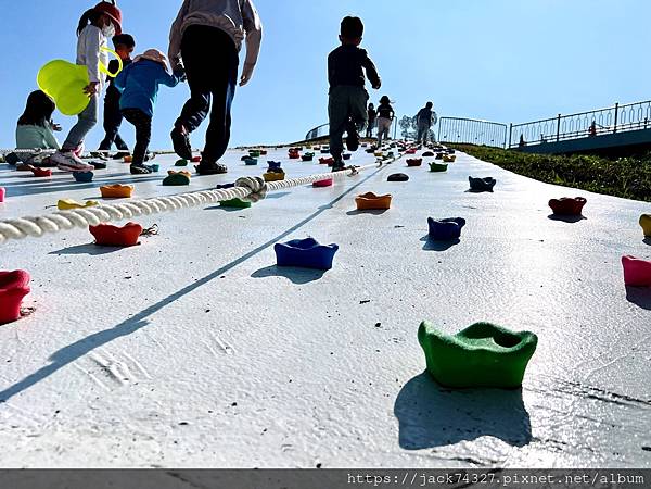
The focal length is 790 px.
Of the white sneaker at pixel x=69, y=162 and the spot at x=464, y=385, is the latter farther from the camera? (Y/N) N.
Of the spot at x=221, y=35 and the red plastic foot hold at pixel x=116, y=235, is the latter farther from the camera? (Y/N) N.
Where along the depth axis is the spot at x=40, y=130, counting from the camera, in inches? It's about 161 in away.
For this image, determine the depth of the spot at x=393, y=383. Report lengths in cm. It's 127 cm away.
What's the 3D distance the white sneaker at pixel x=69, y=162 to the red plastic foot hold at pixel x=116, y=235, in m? ~1.81 m
